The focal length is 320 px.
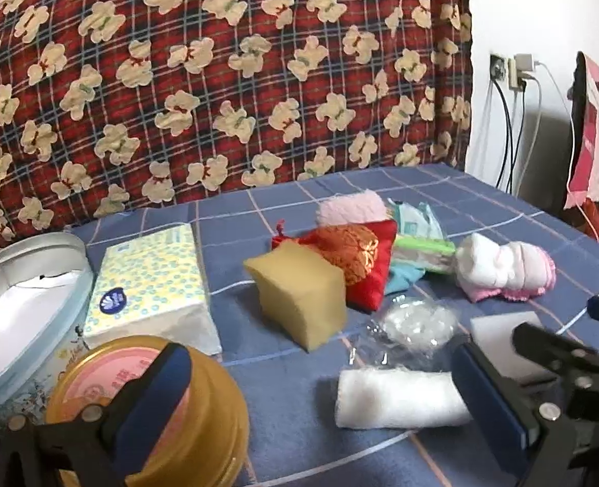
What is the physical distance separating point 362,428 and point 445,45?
686mm

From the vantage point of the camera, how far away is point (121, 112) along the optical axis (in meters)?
0.395

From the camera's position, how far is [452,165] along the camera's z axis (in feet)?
2.102

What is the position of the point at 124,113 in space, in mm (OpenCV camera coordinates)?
(-272, -200, 398)

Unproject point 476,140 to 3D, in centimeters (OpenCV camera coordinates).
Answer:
(44.8, -27.1, 67.8)

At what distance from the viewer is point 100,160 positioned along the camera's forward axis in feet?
1.360

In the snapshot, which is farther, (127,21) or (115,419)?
(127,21)

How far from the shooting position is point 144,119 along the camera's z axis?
418 millimetres

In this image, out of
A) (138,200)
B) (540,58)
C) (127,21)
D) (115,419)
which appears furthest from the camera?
(540,58)

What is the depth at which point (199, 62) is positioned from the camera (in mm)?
410

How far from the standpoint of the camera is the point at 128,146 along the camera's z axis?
42.6cm

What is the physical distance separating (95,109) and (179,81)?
0.140 metres

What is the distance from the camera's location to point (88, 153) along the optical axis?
1.312ft

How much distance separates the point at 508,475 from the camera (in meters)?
0.105

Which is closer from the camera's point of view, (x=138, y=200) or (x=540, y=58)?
(x=138, y=200)

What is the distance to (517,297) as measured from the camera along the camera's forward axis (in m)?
0.226

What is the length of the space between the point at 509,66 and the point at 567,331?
0.777 m

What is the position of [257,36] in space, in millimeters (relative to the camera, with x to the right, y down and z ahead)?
(-72, -330, 418)

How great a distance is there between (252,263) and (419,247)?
0.484 ft

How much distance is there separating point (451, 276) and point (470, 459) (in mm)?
168

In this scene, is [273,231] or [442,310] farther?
[273,231]

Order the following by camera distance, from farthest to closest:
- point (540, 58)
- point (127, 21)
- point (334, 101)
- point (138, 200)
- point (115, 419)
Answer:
point (540, 58)
point (334, 101)
point (138, 200)
point (127, 21)
point (115, 419)

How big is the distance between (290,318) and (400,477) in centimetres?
12.5
